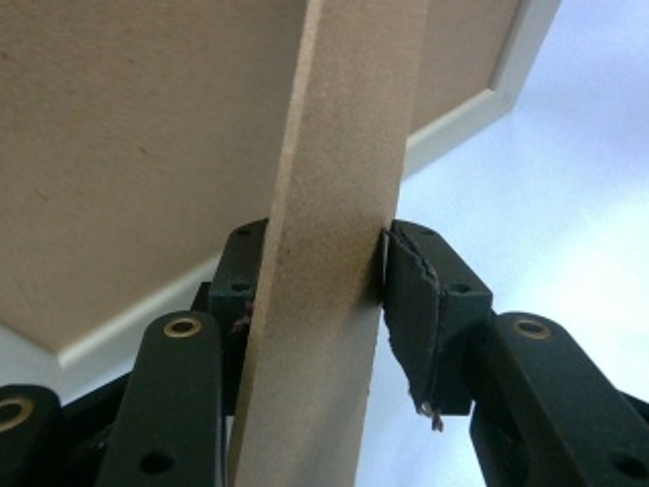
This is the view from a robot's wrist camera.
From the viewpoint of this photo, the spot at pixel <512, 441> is 6.8 cm away.
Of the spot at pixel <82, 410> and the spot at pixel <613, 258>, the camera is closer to the spot at pixel <82, 410>.
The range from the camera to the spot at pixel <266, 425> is 7.5 cm.
